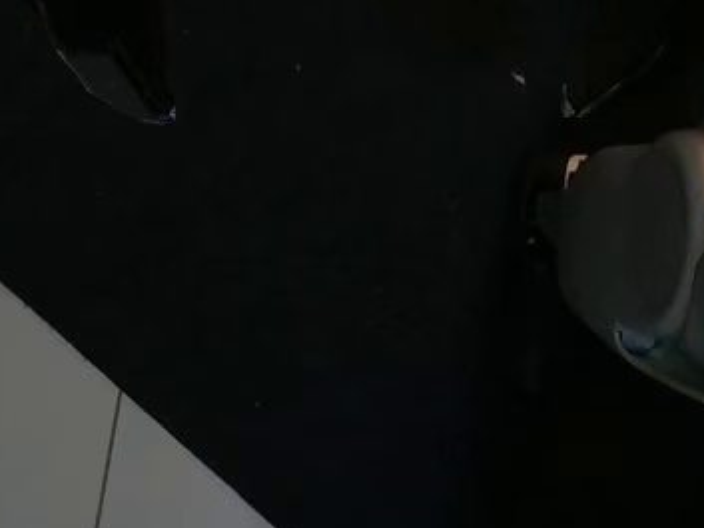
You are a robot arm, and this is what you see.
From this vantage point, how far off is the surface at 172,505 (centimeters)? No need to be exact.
63
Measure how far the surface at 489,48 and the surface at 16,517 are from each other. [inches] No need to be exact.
22
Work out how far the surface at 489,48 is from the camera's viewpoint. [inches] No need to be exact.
26
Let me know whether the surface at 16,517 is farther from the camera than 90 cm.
No.
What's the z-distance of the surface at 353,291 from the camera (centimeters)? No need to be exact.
63
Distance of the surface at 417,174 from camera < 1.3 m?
Yes.
